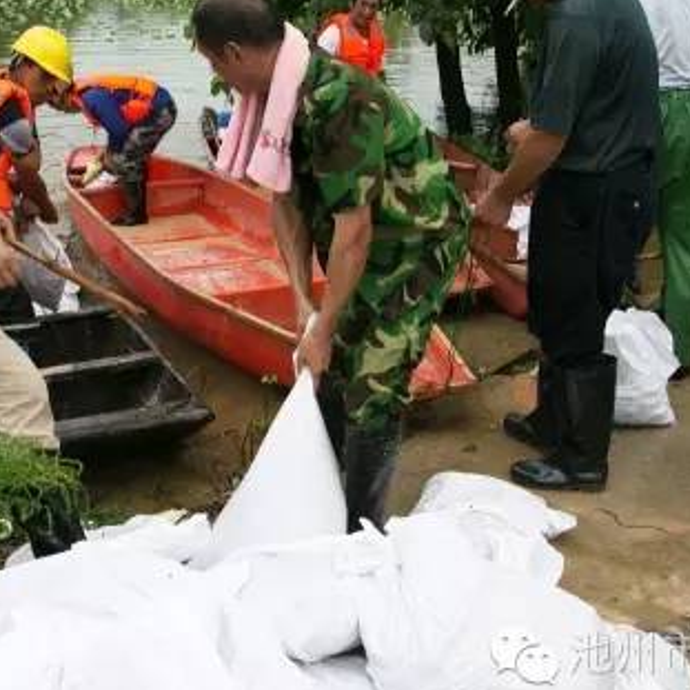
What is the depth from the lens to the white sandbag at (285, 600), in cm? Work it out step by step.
Edges: (214, 568), (365, 568)
Actual size across the view ≈ 32.4 cm
Size in the image = 365 − 214 = 151 px
Focal length ≈ 1030 px
Depth = focal length × actual size / size in the image = 1030 × 32.4 / 151 = 221.0 cm
